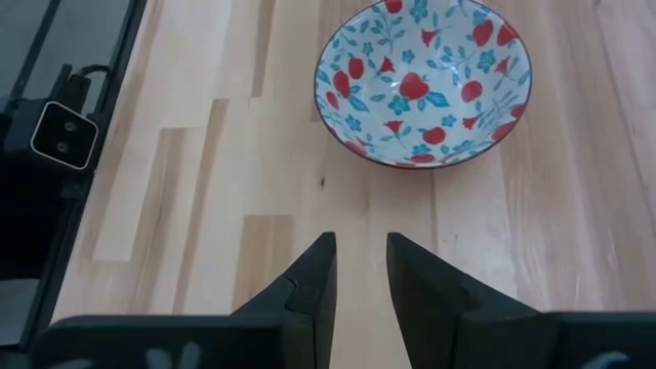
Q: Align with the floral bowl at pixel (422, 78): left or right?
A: Right, judging by the image.
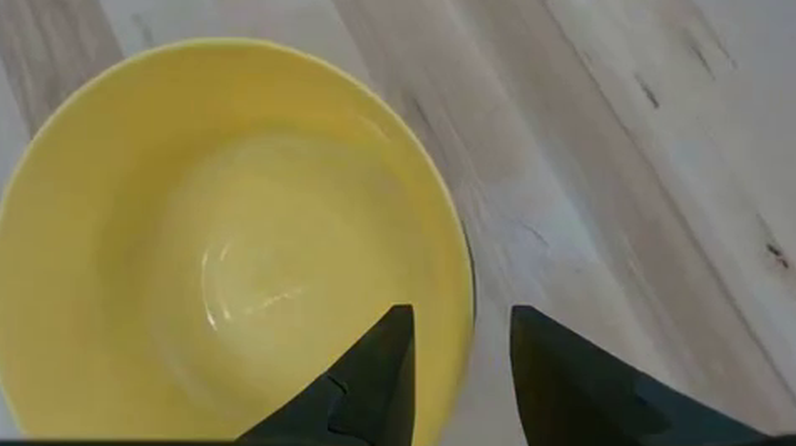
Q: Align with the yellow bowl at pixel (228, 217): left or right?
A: Left, judging by the image.
